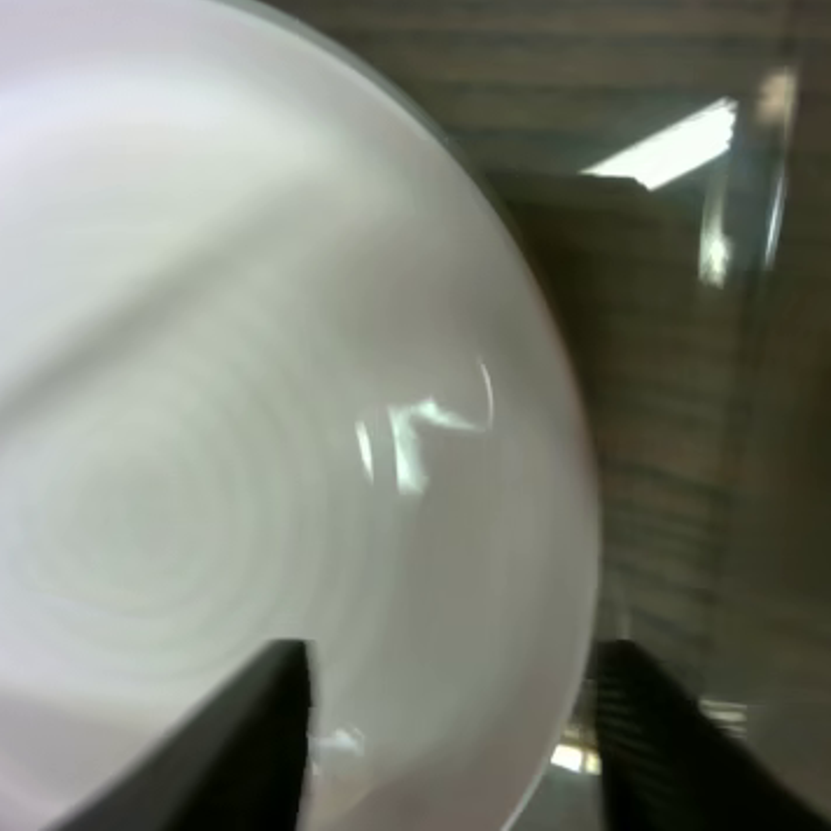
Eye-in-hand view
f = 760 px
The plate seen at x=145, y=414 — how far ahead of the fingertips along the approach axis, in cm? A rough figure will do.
approx. 7 cm
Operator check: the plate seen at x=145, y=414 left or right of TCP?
left
